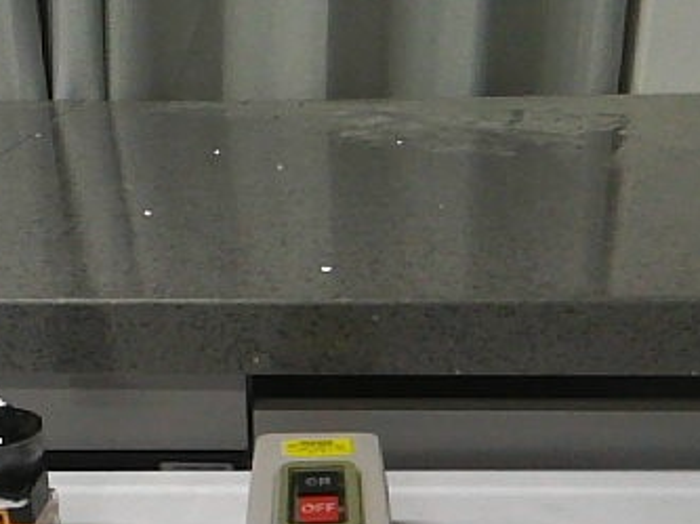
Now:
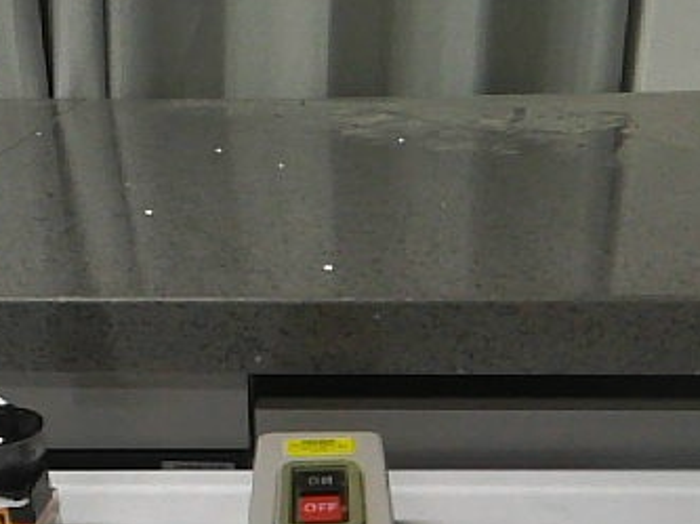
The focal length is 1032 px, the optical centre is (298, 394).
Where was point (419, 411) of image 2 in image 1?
[417, 412]
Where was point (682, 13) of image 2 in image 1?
[679, 15]
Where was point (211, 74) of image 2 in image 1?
[209, 76]
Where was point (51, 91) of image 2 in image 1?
[50, 93]
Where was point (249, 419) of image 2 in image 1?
[247, 420]
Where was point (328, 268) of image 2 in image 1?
[327, 269]
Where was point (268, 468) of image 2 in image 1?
[266, 468]
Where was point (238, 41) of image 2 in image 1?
[237, 43]
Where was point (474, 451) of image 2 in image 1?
[471, 452]
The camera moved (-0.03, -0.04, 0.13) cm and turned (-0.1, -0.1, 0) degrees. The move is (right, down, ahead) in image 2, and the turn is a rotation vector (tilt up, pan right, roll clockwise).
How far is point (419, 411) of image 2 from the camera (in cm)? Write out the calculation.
Same point in image 1: (417, 412)
Lens distortion: small
Without the rotation = (417, 412) rotated by (0.1, 0.1, 0) degrees = (419, 410)
Disparity in y = 410 - 411 = -1 px, too small to triangulate
Depth by eye ≈ 52.6 cm
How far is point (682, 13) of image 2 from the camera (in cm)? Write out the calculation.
Same point in image 1: (679, 15)
Lens distortion: small
Without the rotation = (679, 15) rotated by (0.1, 0.1, 0) degrees = (681, 13)
Disparity in x = 681 - 682 = -1 px, too small to triangulate
Depth by eye ≈ 104.6 cm
